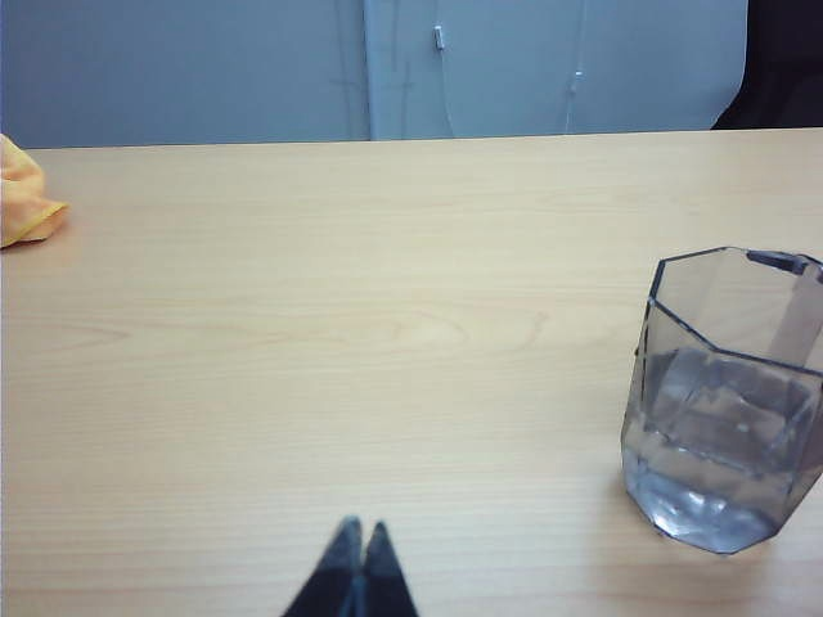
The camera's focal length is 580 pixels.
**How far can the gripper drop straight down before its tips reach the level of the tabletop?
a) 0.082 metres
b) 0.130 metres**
b)

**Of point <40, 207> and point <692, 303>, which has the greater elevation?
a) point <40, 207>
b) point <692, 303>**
b)

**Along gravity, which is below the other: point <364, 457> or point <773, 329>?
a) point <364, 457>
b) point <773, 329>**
a)

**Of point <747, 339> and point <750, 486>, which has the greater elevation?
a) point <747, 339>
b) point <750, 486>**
a)

